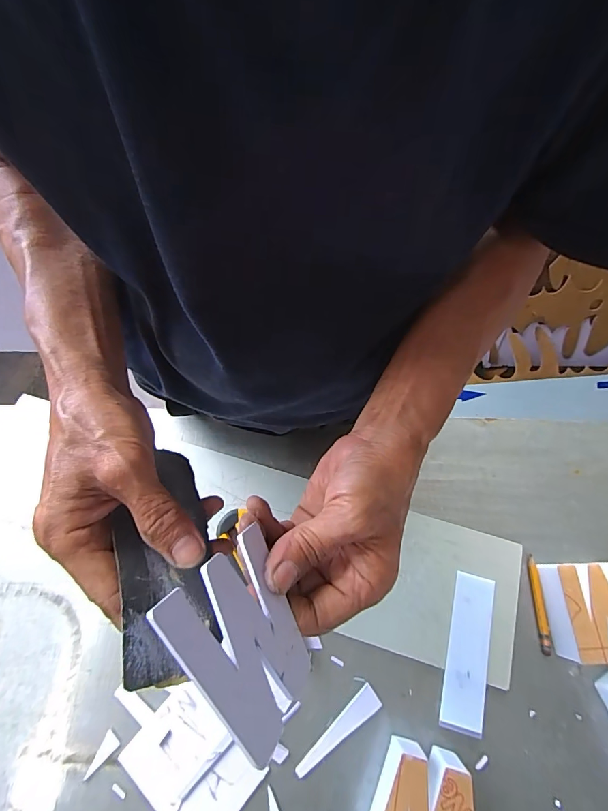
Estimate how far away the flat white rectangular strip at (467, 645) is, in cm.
39.6
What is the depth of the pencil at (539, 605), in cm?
41.1
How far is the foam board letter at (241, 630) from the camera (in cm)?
18.7
